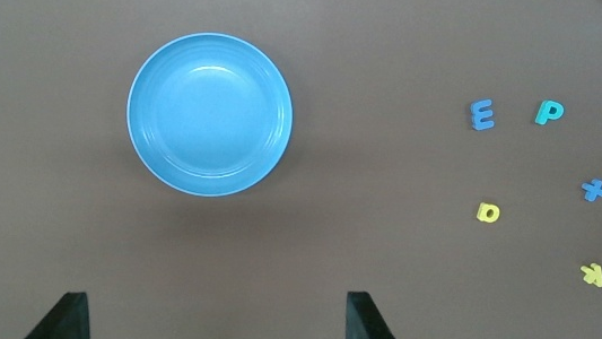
how much do i slide the jaws over and up or down so they're lined up on the blue plate located at x=210, y=114
[a] 3.4 centimeters to the left, 5.5 centimeters up
[b] 3.4 centimeters to the right, 5.5 centimeters down
[c] 3.4 centimeters to the right, 5.5 centimeters up
[d] 3.4 centimeters to the left, 5.5 centimeters down
Answer: a
After a 56 centimeters push forward along its pointing axis, is the end effector still shy of the blue plate located at x=210, y=114?
[a] Yes
[b] No
Answer: b
